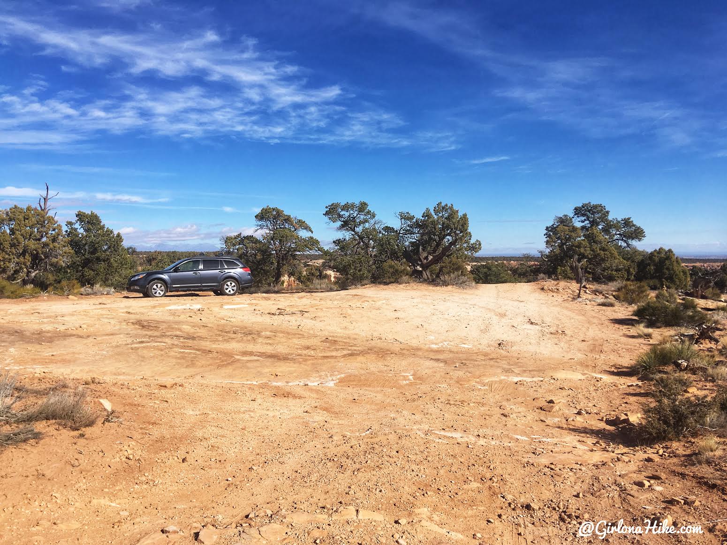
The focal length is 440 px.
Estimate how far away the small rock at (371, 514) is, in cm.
386.7
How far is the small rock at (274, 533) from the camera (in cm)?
353.9
